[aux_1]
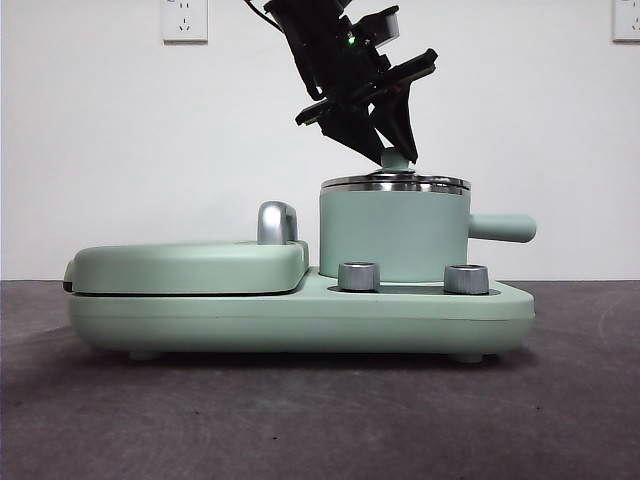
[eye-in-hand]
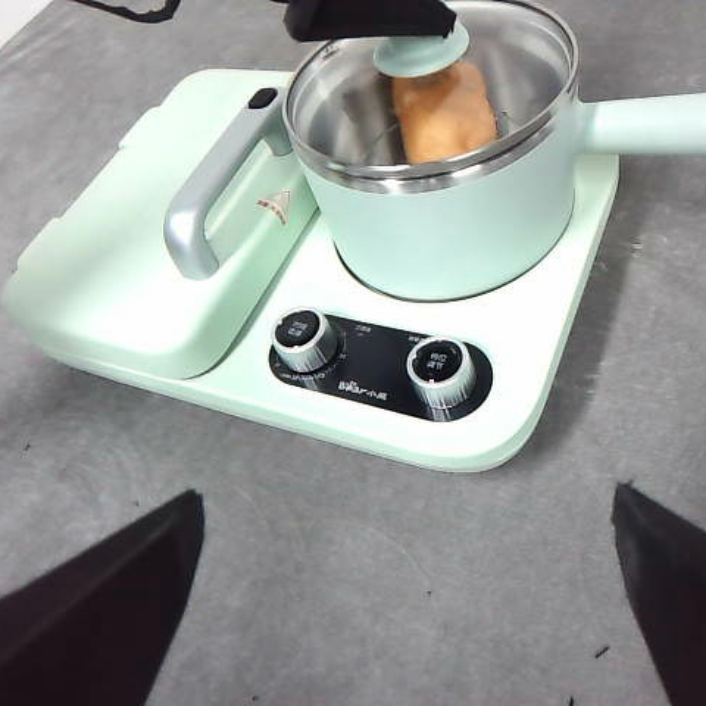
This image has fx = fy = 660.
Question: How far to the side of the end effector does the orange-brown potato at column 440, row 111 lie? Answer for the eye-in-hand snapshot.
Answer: right by 1.7 centimetres

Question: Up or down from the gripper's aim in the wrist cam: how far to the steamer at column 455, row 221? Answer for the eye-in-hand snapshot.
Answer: up by 1.3 centimetres

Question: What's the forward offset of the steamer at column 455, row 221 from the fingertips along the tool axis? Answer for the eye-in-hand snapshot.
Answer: 22.6 centimetres

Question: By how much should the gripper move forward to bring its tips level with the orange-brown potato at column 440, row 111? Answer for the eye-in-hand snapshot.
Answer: 26.5 centimetres

